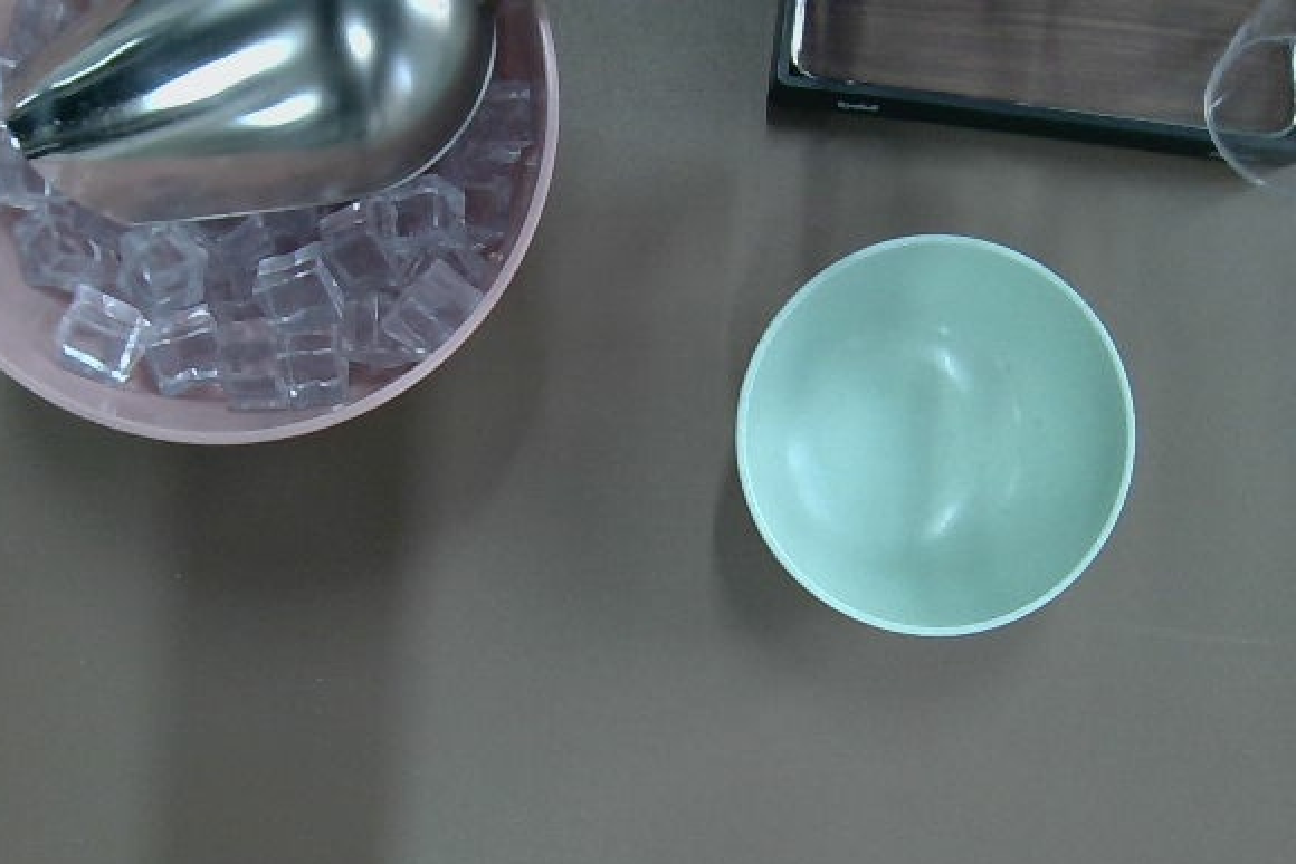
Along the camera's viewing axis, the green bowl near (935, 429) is 39.7 centimetres out.
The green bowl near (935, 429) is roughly 13.4 centimetres across.
